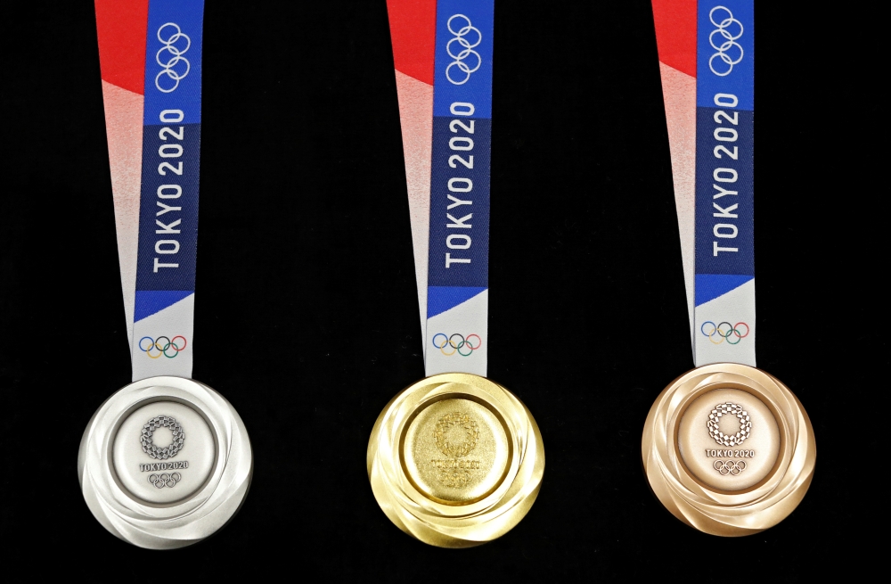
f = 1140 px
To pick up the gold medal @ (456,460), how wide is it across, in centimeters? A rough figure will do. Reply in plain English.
The width across the gold medal @ (456,460) works out to 8 cm.
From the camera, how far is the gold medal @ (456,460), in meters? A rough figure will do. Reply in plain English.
The gold medal @ (456,460) lies at roughly 0.55 m from the camera.
